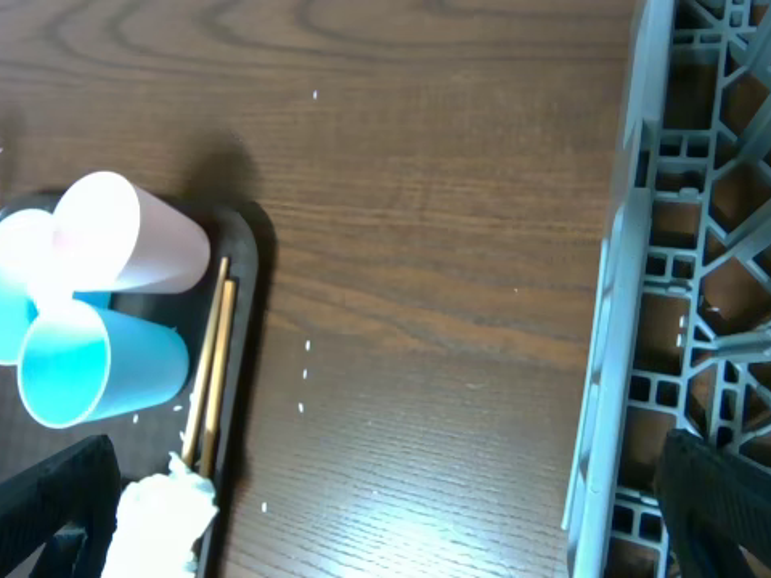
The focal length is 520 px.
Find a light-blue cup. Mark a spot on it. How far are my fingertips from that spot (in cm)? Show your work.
Where the fingertips would meet: pixel (390, 478), depth ≈ 9.5 cm
Light-blue cup: pixel (69, 382), depth ≈ 34.2 cm
Ahead = object depth - fingertip depth = 34.2 - 9.5 = 24.7 cm
Right of the fingertips ≈ -21.3 cm
Down from the fingertips ≈ 2.9 cm
Straight-line distance = √(ahead² + right² + down²) = √(24.7² + (-21.3)² + 2.9²) = 32.7 cm
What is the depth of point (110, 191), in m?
0.331
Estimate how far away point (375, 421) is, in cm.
33.4
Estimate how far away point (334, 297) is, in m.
0.358
